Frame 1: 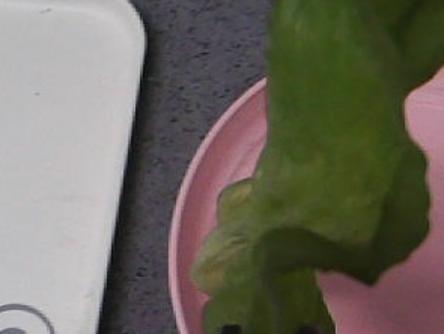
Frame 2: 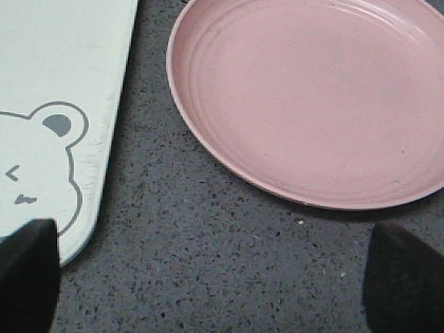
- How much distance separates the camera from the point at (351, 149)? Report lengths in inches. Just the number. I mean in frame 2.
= 12.6
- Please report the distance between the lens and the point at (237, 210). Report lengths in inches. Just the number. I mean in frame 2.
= 11.7
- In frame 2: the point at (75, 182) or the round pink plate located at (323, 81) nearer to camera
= point at (75, 182)
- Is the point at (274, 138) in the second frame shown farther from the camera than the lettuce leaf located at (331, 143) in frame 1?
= Yes.
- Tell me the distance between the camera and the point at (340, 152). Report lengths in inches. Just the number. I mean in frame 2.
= 12.5
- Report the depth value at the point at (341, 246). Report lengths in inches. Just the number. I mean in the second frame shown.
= 11.5
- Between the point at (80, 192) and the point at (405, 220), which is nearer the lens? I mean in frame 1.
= point at (405, 220)
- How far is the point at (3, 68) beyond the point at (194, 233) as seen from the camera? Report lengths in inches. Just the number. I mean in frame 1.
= 2.2
